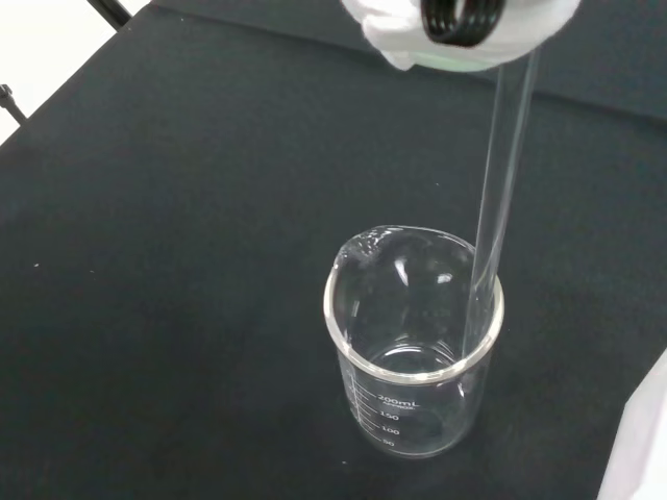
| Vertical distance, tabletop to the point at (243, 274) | 0.000 metres |
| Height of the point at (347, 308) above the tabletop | 0.075 metres |
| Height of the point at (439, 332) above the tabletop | 0.033 metres |
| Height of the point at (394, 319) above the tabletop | 0.041 metres |
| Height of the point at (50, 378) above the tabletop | 0.000 metres |
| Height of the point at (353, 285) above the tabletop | 0.081 metres |
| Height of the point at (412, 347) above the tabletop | 0.016 metres |
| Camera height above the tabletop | 0.305 metres |
